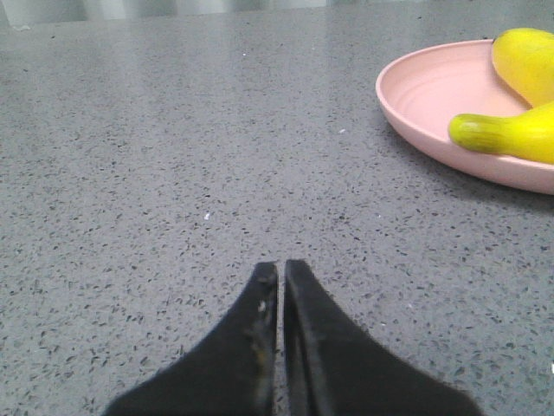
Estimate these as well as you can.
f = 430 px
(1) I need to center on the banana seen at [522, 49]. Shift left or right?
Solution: right
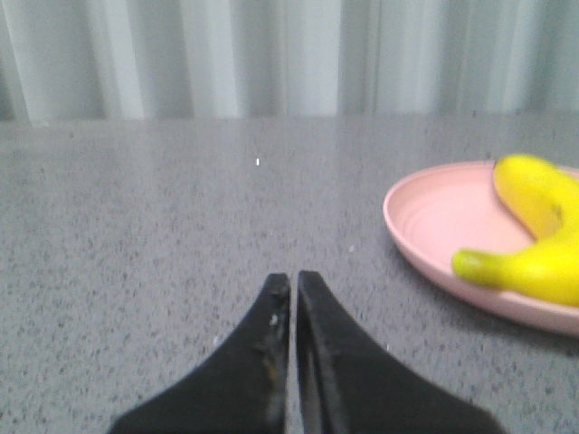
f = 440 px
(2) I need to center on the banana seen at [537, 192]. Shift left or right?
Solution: right
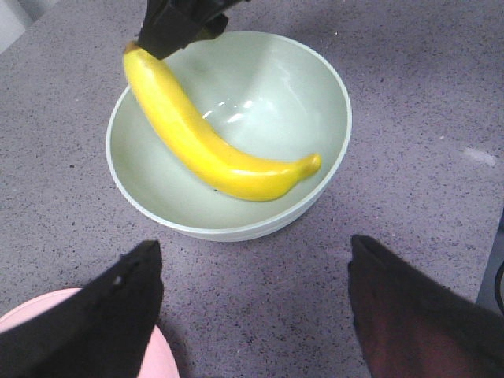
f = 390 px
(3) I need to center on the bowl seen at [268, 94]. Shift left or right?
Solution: right
